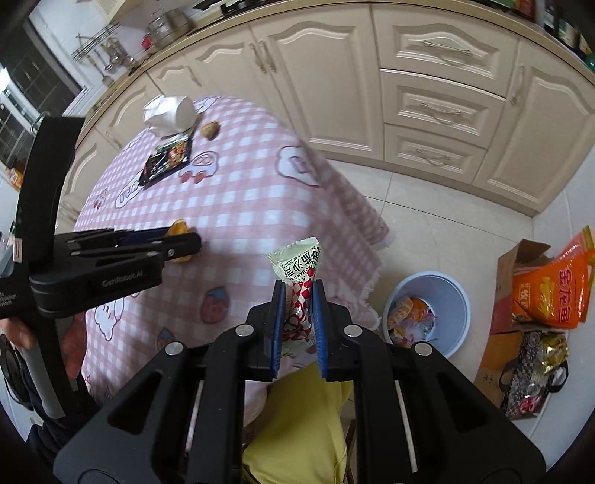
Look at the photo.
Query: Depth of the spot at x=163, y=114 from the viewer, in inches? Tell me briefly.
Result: The z-distance from the camera to the spot at x=163, y=114 is 10.0 inches.
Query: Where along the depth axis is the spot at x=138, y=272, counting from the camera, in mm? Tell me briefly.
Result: Seen from the camera, the spot at x=138, y=272 lies at a depth of 98 millimetres.
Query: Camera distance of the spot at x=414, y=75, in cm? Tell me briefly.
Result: The range from the camera to the spot at x=414, y=75 is 49.5 centimetres.
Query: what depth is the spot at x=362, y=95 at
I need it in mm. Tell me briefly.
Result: The spot at x=362, y=95 appears at a camera distance of 665 millimetres.
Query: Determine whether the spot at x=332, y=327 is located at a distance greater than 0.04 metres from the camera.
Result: yes
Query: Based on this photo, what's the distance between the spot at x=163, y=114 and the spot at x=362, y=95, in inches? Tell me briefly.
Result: The distance of the spot at x=163, y=114 from the spot at x=362, y=95 is about 25.5 inches.
